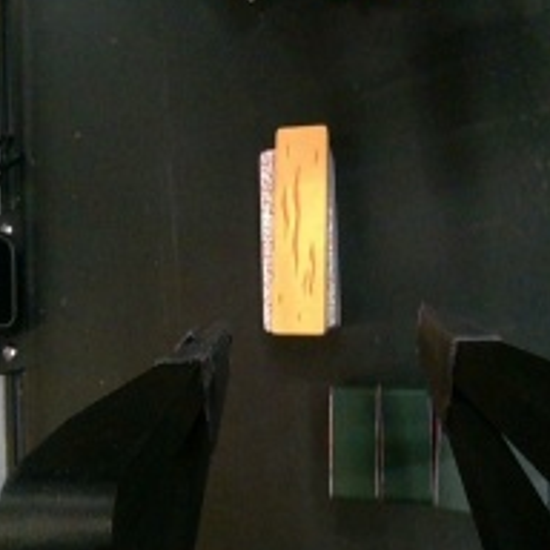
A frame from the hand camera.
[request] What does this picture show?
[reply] It shows a gripper's view of a dark surface holding an orange-and-white oblong piece and a dark green object with light lines.
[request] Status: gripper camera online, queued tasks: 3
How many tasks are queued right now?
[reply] 3 tasks
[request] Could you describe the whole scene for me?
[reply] A dark surface is seen from above, with two dark gripper fingers reaching in from the lower corners. Near the middle lies an oblong object with a yellow-orange top marked by brown wavy lines and a speckled whitish layer beneath it. A dark green object with pale dividing lines sits lower down, partly behind the right finger.
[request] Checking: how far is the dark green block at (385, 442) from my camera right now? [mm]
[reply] 201mm
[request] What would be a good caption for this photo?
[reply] A gripper hovers over an orange-topped piece on a dark surface.
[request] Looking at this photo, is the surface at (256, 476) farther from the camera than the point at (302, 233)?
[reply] Yes
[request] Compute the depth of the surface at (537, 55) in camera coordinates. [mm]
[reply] 222mm
